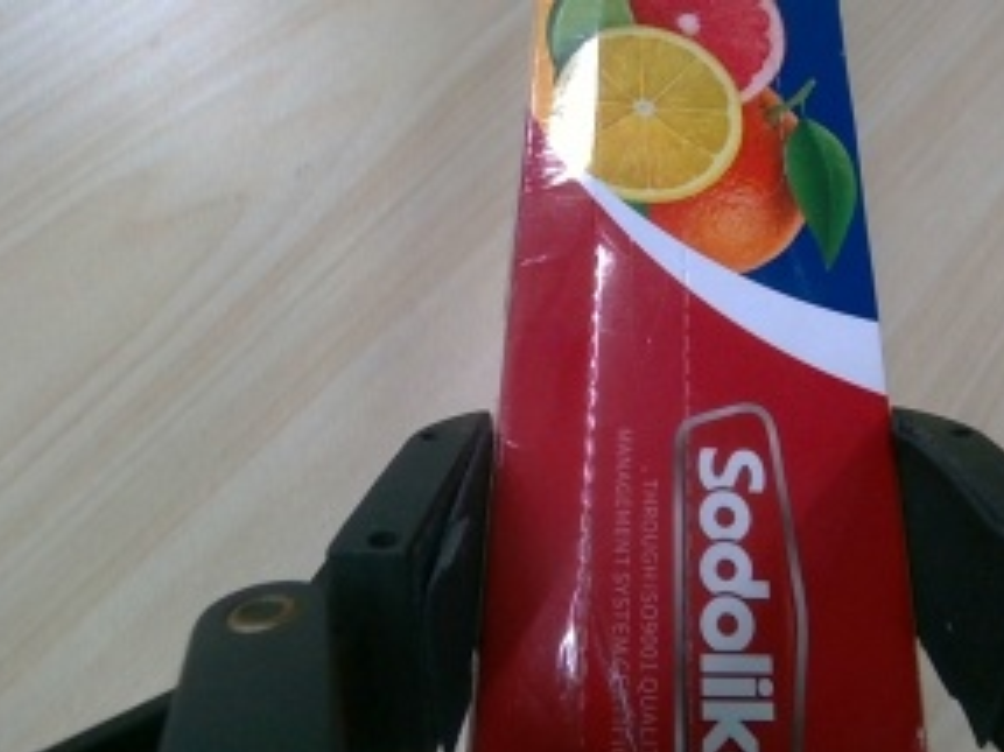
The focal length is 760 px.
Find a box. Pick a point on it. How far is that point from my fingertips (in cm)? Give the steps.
Where the fingertips would meet: at (680, 470), depth ≈ 11.4 cm
Box: at (701, 683), depth ≈ 7.6 cm
Forward = object depth - fingertip depth = 7.6 - 11.4 = -3.8 cm
Right of the fingertips ≈ -0.1 cm
Down from the fingertips ≈ 1.9 cm
Straight-line distance = √(forward² + right² + down²) = √((-3.8)² + (-0.1)² + 1.9²) = 4.2 cm
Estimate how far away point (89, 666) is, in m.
0.133
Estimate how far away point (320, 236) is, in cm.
16.5
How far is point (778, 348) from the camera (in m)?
0.090
